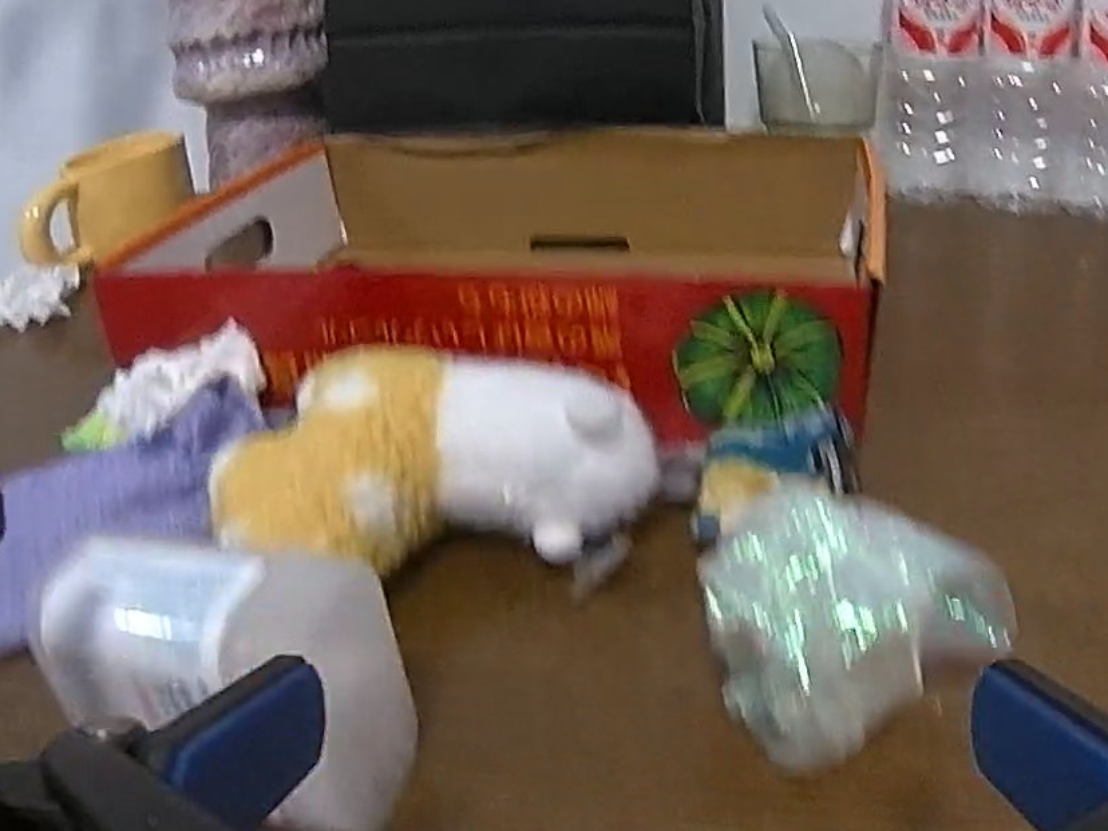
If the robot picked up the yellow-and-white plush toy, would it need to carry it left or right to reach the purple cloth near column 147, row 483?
Left
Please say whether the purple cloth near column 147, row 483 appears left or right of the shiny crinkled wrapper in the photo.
Left
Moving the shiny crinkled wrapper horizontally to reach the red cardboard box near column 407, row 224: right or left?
Left
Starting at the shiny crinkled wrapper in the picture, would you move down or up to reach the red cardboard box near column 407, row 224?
Up
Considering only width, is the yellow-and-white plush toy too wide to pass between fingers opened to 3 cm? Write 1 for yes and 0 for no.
1
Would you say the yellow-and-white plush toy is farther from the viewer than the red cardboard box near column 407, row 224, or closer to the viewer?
Closer
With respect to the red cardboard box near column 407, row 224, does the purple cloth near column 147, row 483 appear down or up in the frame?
Down
